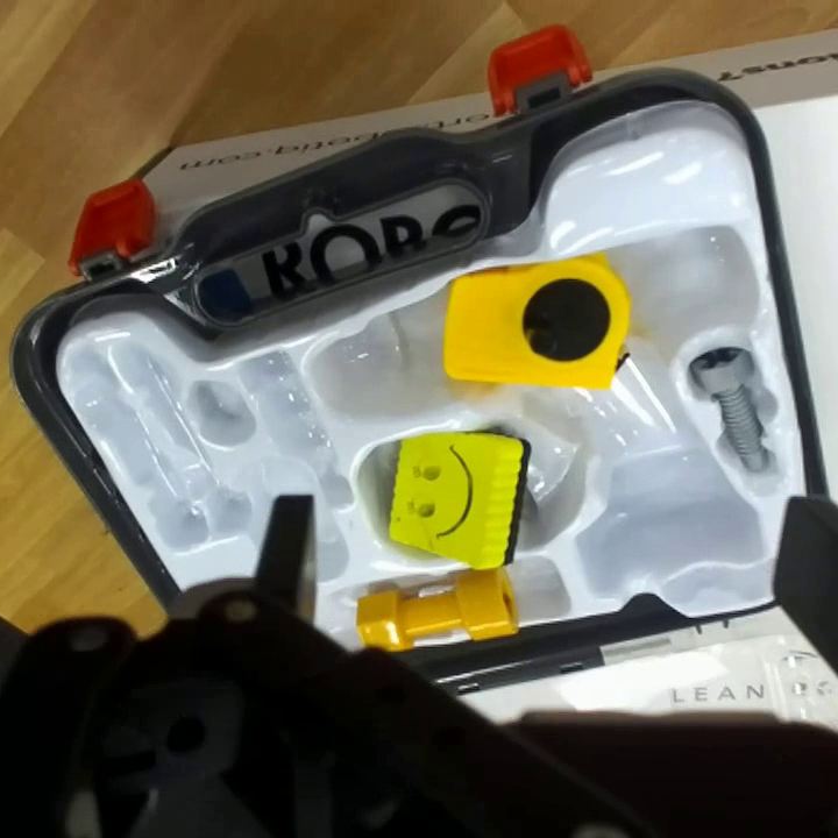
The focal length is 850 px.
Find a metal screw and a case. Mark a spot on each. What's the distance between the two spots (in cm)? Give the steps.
Metal screw: at (724, 364), depth: about 29.5 cm
Case: at (228, 370), depth: about 31.4 cm
Gap across the image: about 17.5 cm
Depth gap = 31.4 - 29.5 = 1.9 cm
Straight-line distance = sqrt(gap across the image^2 + depth gap^2) = sqrt(17.5^2 + 1.9^2) = 17.6 cm
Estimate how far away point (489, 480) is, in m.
0.317
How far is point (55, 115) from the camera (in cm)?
42.1
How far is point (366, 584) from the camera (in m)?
0.379
